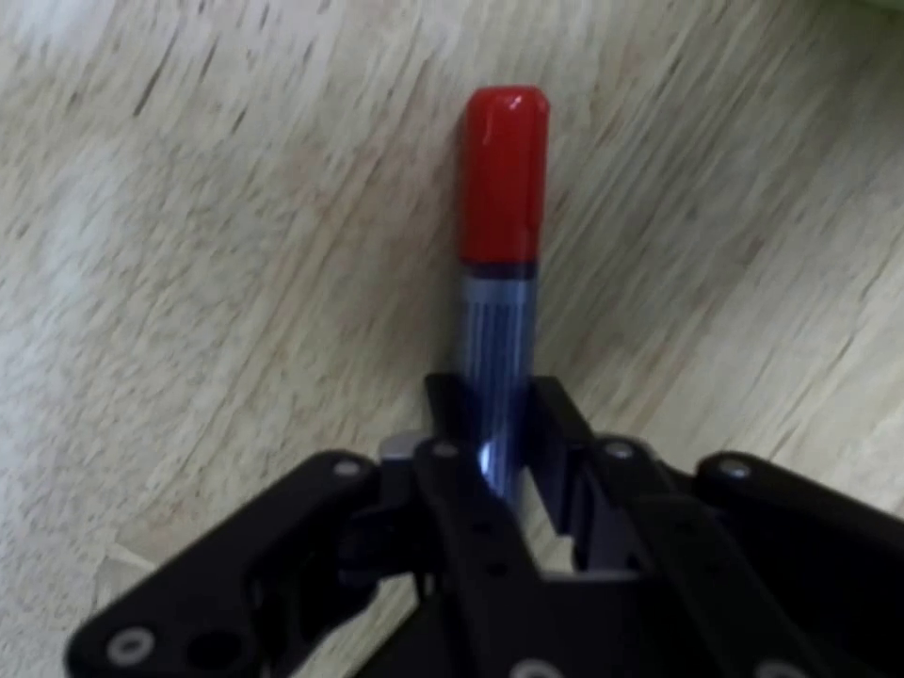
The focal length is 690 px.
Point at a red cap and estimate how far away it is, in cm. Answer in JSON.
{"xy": [508, 109], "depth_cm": 14.4}
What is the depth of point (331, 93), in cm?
15.0
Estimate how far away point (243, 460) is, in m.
0.173
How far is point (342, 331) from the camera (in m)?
0.167
